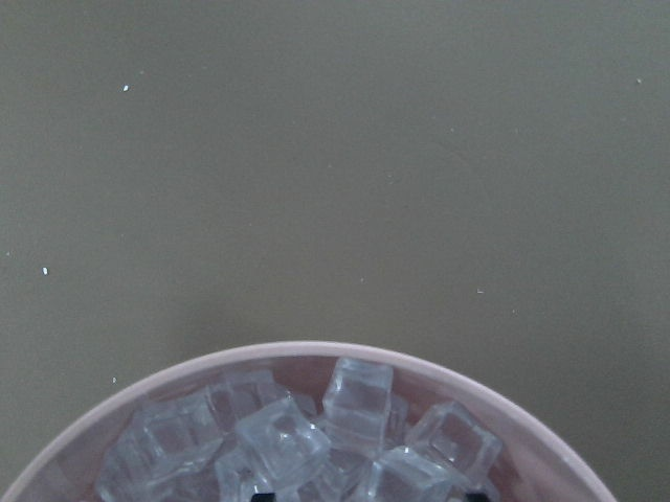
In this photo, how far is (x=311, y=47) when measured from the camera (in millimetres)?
230

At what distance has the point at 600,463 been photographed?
223mm

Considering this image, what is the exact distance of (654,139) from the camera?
0.747 ft

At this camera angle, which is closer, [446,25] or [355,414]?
[355,414]

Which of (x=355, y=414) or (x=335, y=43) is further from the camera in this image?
(x=335, y=43)

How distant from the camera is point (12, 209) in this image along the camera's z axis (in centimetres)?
22.9

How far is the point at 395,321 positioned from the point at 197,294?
0.093 m

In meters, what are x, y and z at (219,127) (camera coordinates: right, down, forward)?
(-0.055, -0.060, 0.229)

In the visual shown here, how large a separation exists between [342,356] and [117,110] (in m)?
0.164

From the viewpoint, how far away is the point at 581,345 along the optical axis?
22.5 centimetres

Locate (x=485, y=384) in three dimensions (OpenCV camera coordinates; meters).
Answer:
(0.069, 0.060, 0.225)

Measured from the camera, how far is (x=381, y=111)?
229 mm

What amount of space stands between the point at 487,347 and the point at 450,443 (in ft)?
0.244

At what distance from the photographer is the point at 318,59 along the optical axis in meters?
0.230

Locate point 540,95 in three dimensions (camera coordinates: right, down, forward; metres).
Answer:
(0.096, -0.074, 0.229)

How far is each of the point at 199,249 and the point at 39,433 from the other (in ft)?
0.372

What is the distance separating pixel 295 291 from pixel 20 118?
6.08 inches

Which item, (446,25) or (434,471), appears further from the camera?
(446,25)

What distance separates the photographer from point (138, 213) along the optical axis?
0.228m

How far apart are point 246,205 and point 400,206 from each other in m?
0.072

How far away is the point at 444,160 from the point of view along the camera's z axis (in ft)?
0.749
